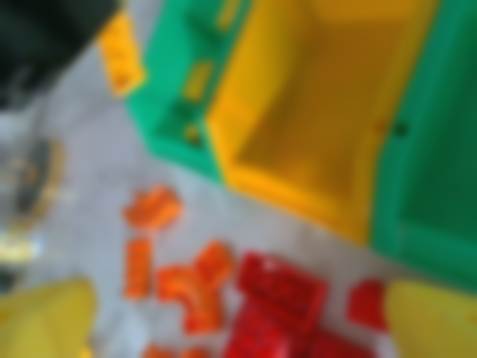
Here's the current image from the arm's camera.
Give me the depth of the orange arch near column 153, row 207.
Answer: Approx. 32.7 cm
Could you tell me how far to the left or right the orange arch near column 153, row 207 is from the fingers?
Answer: Left 9.8 cm
